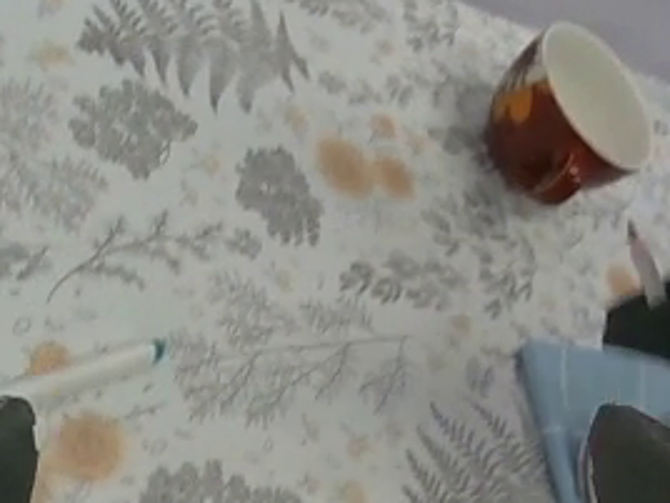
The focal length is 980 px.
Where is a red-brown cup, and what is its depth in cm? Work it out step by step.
Location: (571, 121)
Opposite edges: (511, 67), (620, 177)
Size in the image = √((620 − 511)² + (177 − 67)²) = 155 px
Real size ≈ 10.1 cm
Depth = focal length × real size / size in the image = 980 × 10.1 / 155 = 63.9 cm
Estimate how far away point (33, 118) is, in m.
0.464
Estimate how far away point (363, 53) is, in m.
0.645
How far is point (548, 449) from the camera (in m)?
0.586
